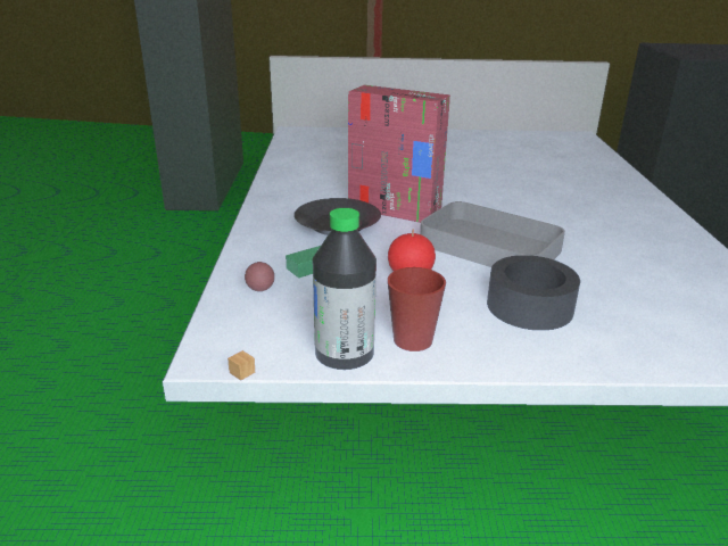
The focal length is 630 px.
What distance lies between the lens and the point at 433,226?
3.329 ft

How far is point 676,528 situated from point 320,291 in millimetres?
1095

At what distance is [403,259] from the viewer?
847mm

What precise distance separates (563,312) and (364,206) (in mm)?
422

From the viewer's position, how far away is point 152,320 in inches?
79.01

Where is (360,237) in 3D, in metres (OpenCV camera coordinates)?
(-0.004, -0.037, 0.652)

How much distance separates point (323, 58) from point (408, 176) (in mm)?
604

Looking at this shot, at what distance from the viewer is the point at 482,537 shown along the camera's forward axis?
4.253ft

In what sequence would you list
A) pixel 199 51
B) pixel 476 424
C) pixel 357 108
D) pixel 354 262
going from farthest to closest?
pixel 199 51, pixel 476 424, pixel 357 108, pixel 354 262

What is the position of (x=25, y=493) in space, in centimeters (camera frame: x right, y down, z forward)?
(-73.9, 48.0, 138.7)

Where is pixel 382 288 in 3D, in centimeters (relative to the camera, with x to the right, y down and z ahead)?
(2.6, 2.1, 85.7)

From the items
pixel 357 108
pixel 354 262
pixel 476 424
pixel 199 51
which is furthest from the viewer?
pixel 199 51

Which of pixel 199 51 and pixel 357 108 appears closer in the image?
pixel 357 108

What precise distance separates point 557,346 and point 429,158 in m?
0.39

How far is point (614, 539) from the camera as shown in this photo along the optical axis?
50.95 inches

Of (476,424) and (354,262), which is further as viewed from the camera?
(476,424)

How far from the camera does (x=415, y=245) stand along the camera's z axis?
2.780ft

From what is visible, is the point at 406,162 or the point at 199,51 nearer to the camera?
the point at 406,162

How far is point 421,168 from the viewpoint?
1011 millimetres

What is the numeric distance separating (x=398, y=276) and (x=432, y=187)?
1.076 feet

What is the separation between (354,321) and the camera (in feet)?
2.19

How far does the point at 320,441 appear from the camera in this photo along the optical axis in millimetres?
1536

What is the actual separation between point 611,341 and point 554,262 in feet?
0.43
